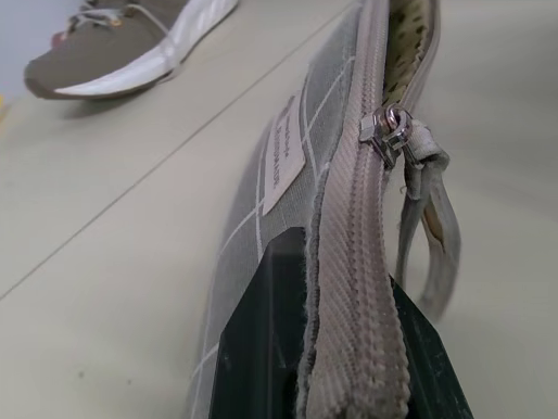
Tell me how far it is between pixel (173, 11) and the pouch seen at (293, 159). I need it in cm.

Close to 36.8 centimetres.

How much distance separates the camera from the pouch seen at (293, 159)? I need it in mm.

Roughly 120 millimetres.

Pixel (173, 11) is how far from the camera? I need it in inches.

Roughly 16.6 inches from the viewpoint.

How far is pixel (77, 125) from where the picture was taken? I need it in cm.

It's 39.7 centimetres away.

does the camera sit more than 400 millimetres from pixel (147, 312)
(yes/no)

no

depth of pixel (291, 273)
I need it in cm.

Looks like 7.2 centimetres.

